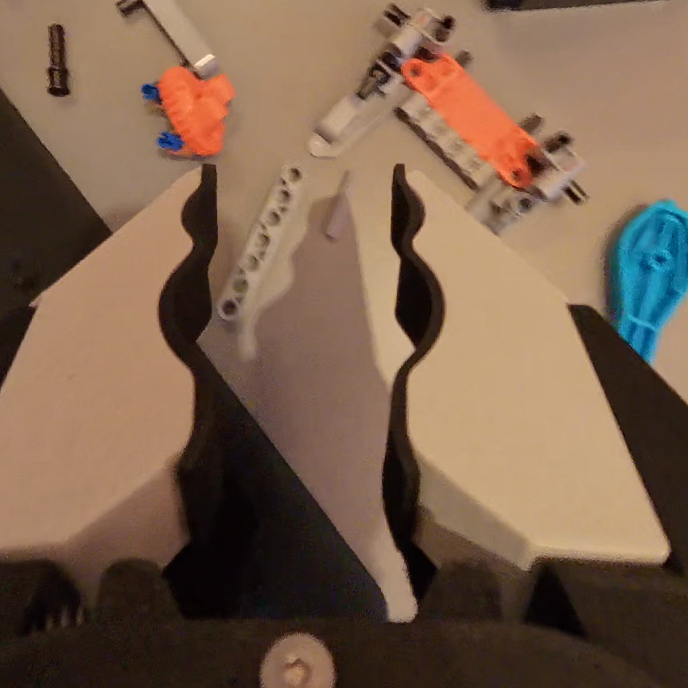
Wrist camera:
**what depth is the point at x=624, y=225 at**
about 21.4 centimeters

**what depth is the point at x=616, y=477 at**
about 7.5 centimeters

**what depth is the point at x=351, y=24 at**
about 20.7 centimeters

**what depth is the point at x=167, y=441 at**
about 7.4 centimeters

